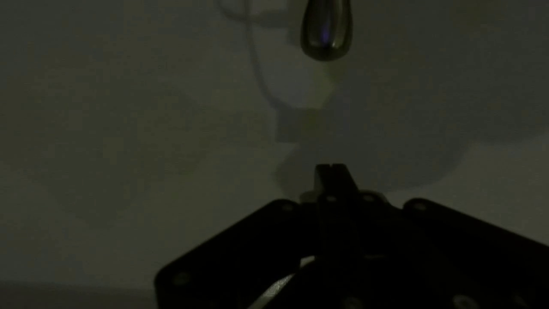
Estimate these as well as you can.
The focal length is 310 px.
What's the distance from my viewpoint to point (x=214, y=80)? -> 27.6 centimeters
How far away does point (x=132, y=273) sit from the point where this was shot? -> 29.0 centimeters
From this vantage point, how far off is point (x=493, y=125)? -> 26.5 centimeters
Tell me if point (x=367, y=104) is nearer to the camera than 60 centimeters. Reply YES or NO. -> YES
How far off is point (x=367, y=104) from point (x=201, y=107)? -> 14.6 centimeters
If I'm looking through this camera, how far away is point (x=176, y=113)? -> 28.5 centimeters
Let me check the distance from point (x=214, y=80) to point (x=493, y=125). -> 24.1 centimeters
